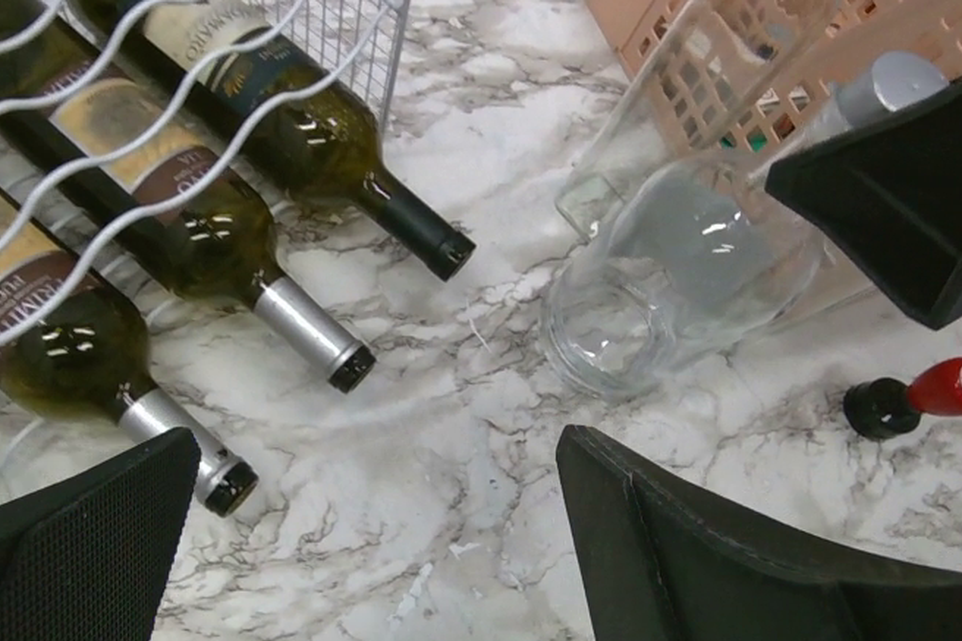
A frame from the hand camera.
Q1. Would the gripper still be short of the wine bottle at x=66, y=370 after advancing 20 centimeters in the direction it points? (yes/no)
A1. no

Q2. How far do I shift left or right to line up with the wine bottle at x=66, y=370 in centimeters?
A2. 15.3 to the left

